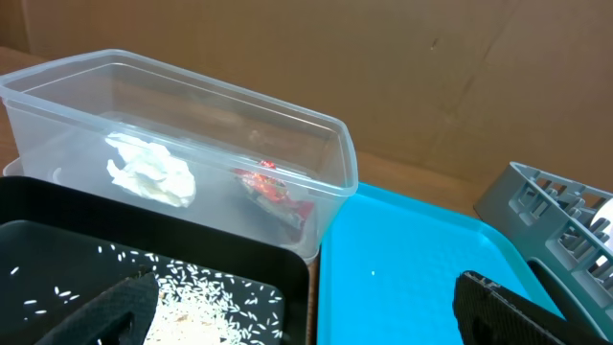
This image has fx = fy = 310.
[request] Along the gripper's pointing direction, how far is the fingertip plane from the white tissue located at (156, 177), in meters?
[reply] roughly 0.174 m
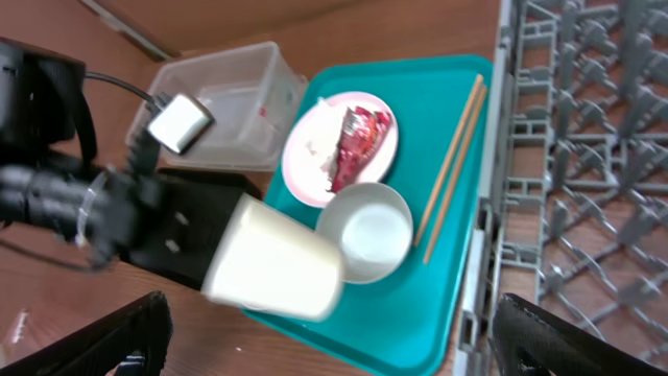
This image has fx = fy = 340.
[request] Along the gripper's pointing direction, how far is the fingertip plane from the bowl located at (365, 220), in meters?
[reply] roughly 0.307 m
